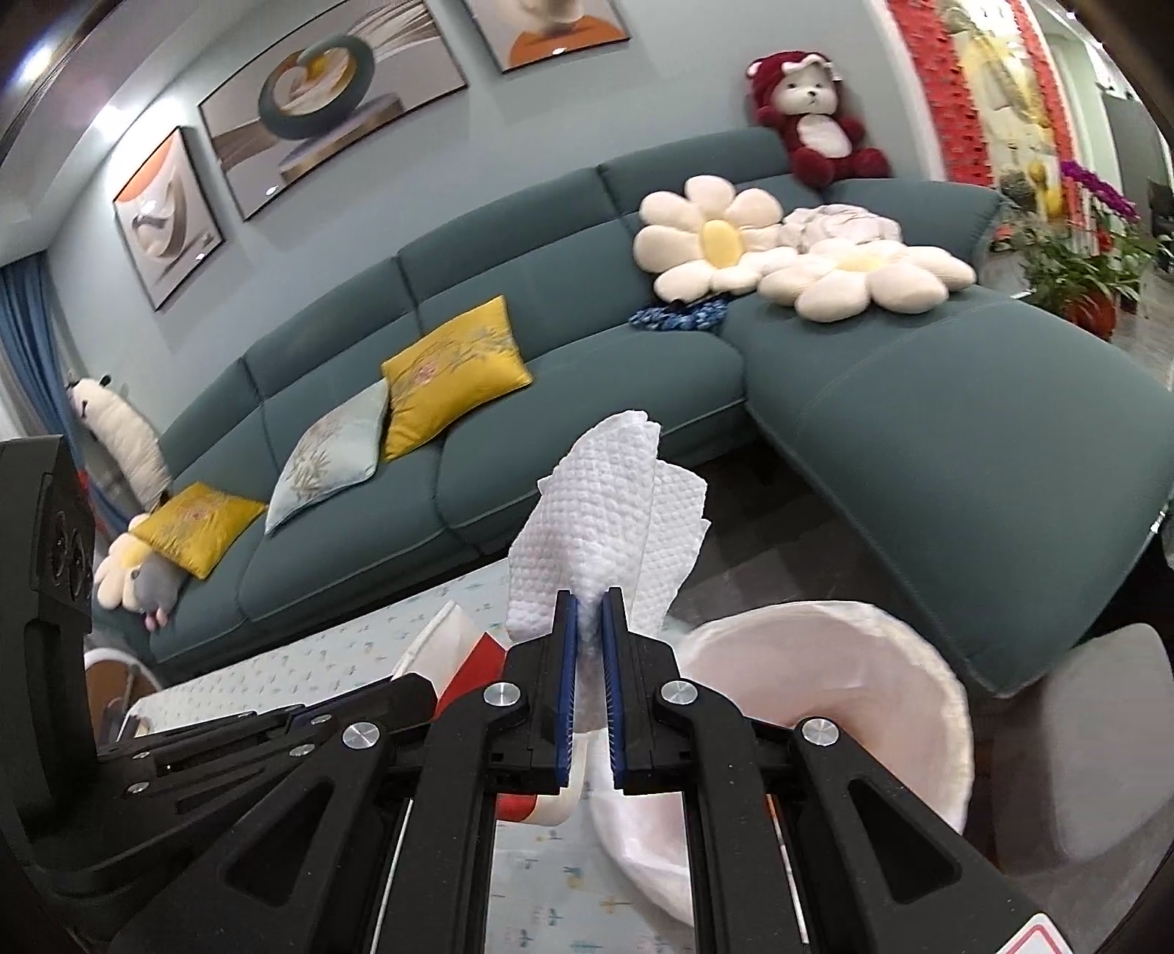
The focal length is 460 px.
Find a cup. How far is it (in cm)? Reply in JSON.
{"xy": [441, 646], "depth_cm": 15.8}
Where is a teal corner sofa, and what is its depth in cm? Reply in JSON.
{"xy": [954, 455], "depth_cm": 42.2}
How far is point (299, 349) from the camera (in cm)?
129.3
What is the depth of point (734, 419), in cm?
89.6
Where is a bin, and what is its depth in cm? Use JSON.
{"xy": [844, 683], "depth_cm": 32.7}
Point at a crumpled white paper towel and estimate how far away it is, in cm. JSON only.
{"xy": [610, 499], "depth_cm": 12.9}
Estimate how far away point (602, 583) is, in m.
0.122
